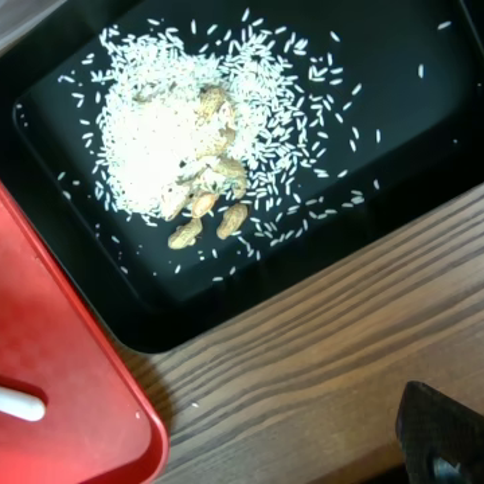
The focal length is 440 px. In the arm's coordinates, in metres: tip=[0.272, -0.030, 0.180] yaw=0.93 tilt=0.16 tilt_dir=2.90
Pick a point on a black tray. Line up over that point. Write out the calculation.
Black tray: pixel (468, 120)
Spot straight below the gripper: (208, 214)
Offset right in the image: about 0.148 m
Offset up in the image: about 0.058 m
Image right, in the arm's axes = (cos(yaw), sin(yaw)) = (cos(0.93), sin(0.93)) = (0.598, 0.802)
Image up, in the arm's axes = (-sin(yaw), cos(yaw)) = (-0.802, 0.598)
Move = offset right * image right + offset up * image up = 0.148 * (0.598, 0.802) + 0.058 * (-0.802, 0.598) = (0.042, 0.153) m
Goal = tip + move = (0.272, -0.030) + (0.042, 0.153) = (0.314, 0.123) m
Distance to move = sqrt(0.042^2 + 0.153^2) = 0.159 m
Lined up before moving (within 0.02 m)? 0.159 >= 0.02, so no
